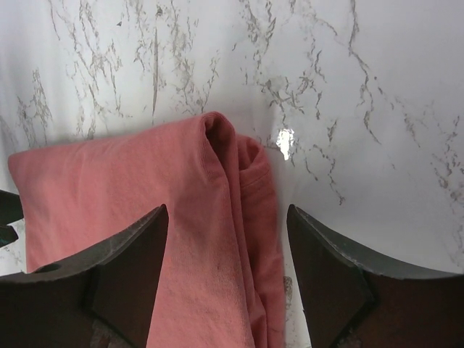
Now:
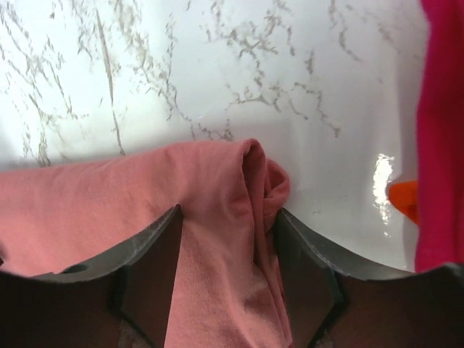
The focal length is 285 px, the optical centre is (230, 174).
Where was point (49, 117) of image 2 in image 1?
[101, 108]
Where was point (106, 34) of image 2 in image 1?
[159, 52]
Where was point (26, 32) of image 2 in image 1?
[96, 32]
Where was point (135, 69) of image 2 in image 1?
[177, 89]
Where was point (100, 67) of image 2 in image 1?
[149, 79]
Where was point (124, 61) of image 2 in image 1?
[170, 80]
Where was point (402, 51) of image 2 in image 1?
[422, 146]
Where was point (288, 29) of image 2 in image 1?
[319, 94]
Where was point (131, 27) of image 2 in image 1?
[181, 52]
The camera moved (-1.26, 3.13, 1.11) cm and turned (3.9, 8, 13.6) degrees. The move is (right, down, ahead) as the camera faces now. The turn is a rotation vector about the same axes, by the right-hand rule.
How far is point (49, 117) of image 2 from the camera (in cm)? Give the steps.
Same point in image 1: (101, 108)
Lens distortion: small
Corrected for the turn = (101, 108) rotated by (-3.9, -8, -13.6) degrees = (41, 163)
Parallax in y = 163 − 117 = 46 px
Pixels from centre = 163 − 174 = -11 px
Depth = (focal length × move down − pixels from centre × move ahead) ÷ parallax = (285 × 3.13 − (-11) × 1.11) ÷ 46 = (892.05 − (-12.21)) ÷ 46 = 904.26 ÷ 46 = 19.7 cm
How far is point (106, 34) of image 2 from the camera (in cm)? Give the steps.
Same point in image 1: (159, 52)
Lens distortion: small
Corrected for the turn = (159, 52) rotated by (-3.9, -8, -13.6) degrees = (92, 94)
Parallax in y = 94 − 34 = 60 px
Pixels from centre = 94 − 174 = -80 px
Depth = (focal length × move down − pixels from centre × move ahead) ÷ parallax = (285 × 3.13 − (-80) × 1.11) ÷ 60 = (892.05 − (-88.8)) ÷ 60 = 980.85 ÷ 60 = 16.3 cm
